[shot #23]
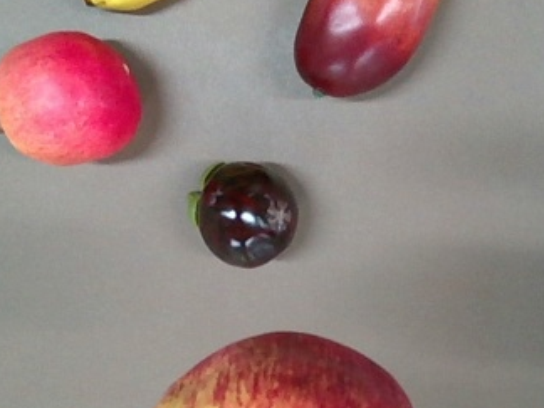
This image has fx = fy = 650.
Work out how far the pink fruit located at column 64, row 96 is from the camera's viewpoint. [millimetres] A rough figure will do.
359mm
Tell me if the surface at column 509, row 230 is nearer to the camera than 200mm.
Nope
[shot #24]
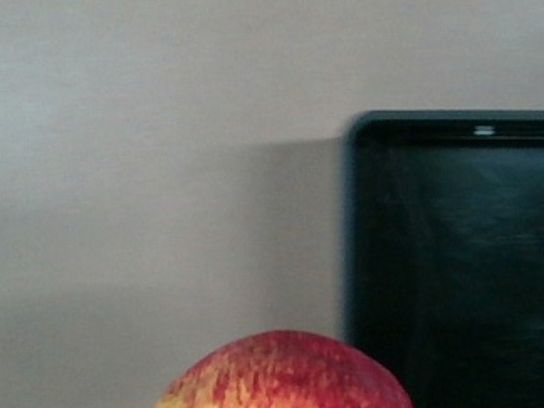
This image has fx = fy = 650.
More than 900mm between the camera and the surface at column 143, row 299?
Nope
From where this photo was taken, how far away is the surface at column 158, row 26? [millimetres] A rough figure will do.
363mm
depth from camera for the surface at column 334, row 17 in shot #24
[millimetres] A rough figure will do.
354mm
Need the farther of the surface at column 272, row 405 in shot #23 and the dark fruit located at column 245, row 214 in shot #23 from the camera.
The dark fruit located at column 245, row 214 in shot #23
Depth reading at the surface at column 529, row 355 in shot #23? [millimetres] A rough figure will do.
402mm
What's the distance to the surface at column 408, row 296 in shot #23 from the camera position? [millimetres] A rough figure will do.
409mm
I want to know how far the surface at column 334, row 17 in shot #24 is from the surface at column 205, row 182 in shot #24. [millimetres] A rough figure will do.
114mm
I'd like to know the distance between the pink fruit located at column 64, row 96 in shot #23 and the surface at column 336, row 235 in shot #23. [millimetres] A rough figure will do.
177mm
